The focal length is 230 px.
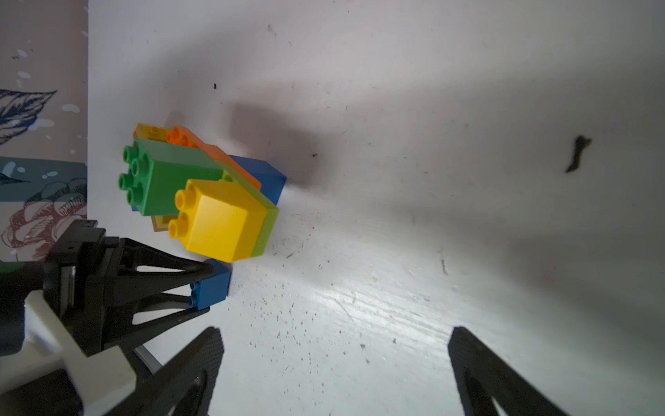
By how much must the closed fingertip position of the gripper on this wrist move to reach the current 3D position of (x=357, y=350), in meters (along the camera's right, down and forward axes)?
(0.017, 0.048, 0.076)

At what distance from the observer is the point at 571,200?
110 millimetres

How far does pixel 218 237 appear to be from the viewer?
4.72 inches

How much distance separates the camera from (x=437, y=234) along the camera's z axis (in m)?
0.14

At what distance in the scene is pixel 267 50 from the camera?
210 millimetres

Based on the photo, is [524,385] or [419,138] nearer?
[524,385]

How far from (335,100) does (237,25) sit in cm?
14.7

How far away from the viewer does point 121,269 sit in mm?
168

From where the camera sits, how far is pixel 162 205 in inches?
5.26

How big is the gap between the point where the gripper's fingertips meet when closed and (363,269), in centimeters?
7.5

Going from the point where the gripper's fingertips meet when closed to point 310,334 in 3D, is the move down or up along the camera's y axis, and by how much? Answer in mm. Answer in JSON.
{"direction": "down", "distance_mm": 48}

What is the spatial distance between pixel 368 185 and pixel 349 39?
0.10 m

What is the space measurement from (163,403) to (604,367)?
178 mm

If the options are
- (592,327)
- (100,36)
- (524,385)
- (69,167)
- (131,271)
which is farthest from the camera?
(69,167)

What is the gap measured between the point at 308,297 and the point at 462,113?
16.3 cm

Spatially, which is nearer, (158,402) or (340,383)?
(158,402)

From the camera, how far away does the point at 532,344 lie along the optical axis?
0.12 meters

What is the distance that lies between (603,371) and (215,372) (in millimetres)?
172

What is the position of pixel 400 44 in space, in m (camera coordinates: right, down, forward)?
(0.043, -0.096, 0.149)

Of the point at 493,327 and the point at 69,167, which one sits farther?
the point at 69,167

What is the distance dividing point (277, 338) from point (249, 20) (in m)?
0.28

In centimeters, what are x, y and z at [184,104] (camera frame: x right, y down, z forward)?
(-18.4, -11.7, 28.7)

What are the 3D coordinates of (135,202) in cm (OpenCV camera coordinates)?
(-11.0, -0.2, 12.9)

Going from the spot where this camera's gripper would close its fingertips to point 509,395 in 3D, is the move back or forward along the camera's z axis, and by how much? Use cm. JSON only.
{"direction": "back", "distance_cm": 3.4}

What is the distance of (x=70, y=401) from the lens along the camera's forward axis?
3.57 inches

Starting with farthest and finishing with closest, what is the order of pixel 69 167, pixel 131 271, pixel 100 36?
pixel 69 167
pixel 100 36
pixel 131 271

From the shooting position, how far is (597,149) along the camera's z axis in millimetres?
105
